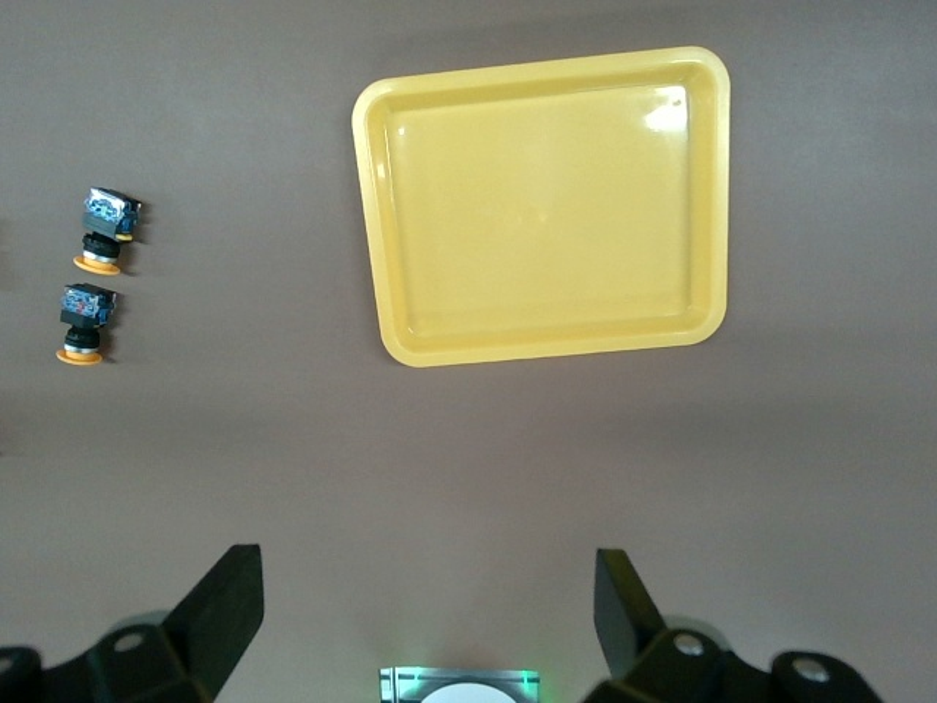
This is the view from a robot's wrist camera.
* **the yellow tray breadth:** 0.333m
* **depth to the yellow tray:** 0.542m
